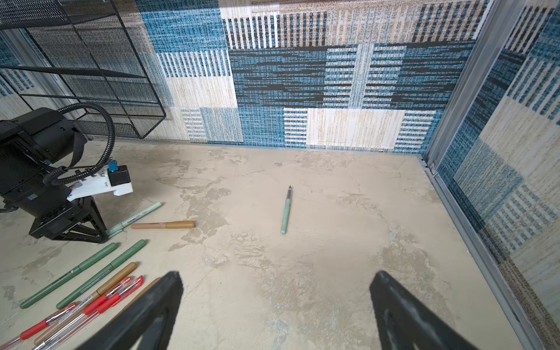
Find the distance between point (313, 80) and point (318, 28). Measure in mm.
Roughly 105 mm.
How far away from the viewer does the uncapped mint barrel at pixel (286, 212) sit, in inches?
Roughly 16.5 in.
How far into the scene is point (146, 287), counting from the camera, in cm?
32.6 cm or so.
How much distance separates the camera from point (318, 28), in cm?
It's roughly 45.1 cm from the lens.
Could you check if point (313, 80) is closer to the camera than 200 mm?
no
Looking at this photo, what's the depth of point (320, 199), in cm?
Looks like 44.7 cm.
